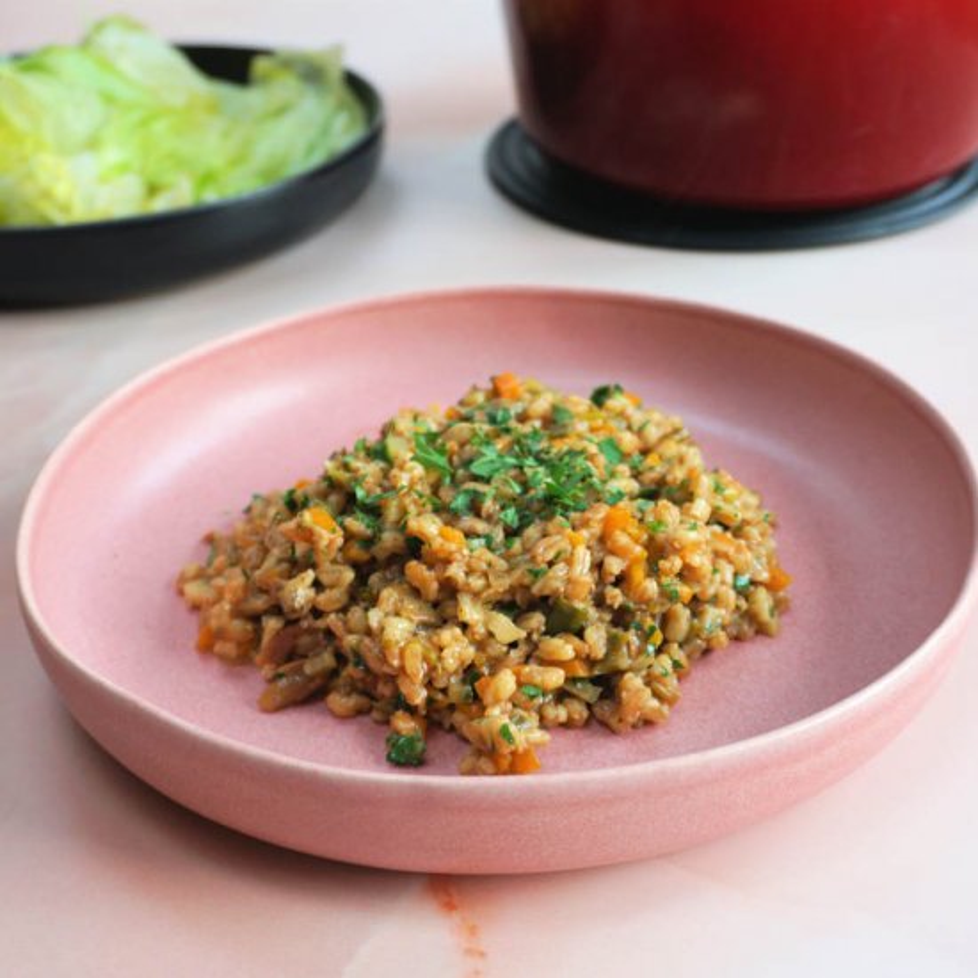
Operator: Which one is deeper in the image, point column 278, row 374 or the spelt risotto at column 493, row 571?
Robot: Point column 278, row 374 is further.
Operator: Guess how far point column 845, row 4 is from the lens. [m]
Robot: Estimated at 0.653 m.
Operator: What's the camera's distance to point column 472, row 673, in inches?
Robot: Point column 472, row 673 sits about 18.3 in away.
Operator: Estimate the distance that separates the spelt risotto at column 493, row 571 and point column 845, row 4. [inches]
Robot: Just about 10.6 in.
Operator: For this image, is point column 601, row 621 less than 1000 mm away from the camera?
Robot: yes
